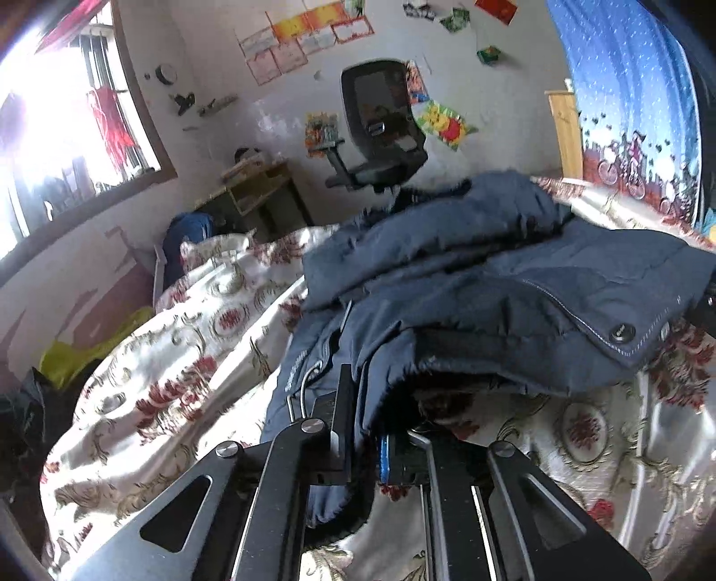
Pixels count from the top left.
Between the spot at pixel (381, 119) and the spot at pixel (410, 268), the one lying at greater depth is the spot at pixel (381, 119).
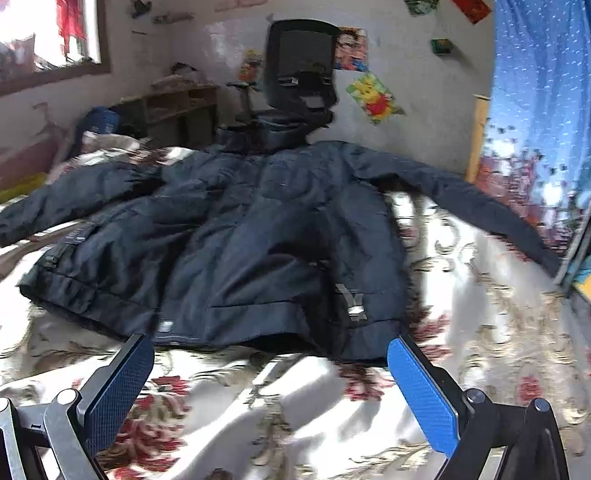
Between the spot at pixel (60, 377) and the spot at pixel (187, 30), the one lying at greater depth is the spot at pixel (187, 30).
